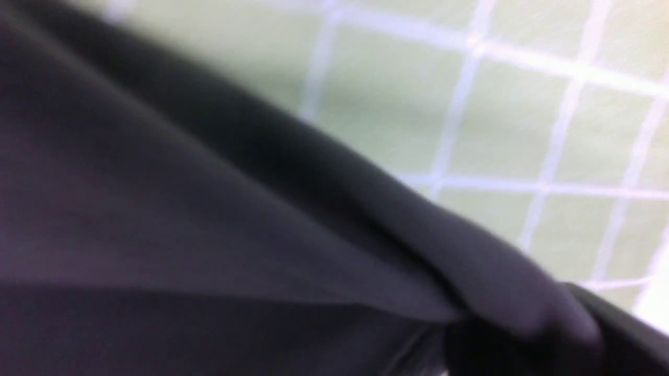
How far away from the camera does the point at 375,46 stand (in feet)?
0.407

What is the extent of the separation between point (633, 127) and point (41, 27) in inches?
7.38

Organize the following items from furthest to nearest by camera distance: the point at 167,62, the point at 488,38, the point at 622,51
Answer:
the point at 622,51, the point at 488,38, the point at 167,62

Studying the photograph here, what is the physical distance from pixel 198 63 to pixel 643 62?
5.99 inches

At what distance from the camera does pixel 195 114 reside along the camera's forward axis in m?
0.114

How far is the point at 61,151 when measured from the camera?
107mm

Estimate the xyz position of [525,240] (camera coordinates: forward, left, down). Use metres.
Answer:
(0.170, -0.065, 0.016)

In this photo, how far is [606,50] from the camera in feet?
0.522

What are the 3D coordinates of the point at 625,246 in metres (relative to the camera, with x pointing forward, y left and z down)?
(0.196, -0.116, 0.020)

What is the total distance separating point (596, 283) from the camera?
0.640 ft

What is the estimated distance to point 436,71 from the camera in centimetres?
13.5

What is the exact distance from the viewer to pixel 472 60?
139 mm

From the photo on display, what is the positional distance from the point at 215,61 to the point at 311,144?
31 mm

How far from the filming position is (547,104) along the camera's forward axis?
156mm

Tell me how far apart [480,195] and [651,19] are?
8.7cm

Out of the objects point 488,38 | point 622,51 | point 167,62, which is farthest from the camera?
point 622,51

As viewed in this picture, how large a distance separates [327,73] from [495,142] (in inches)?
2.46

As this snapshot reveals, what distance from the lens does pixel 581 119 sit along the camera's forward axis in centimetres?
16.4

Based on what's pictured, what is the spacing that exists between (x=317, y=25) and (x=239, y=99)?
0.026 meters

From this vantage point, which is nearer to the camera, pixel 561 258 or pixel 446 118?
pixel 446 118

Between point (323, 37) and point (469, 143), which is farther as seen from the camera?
point (469, 143)

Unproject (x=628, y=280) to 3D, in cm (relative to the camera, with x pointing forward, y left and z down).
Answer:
(20.4, -12.2, 3.6)

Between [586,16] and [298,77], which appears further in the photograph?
[586,16]
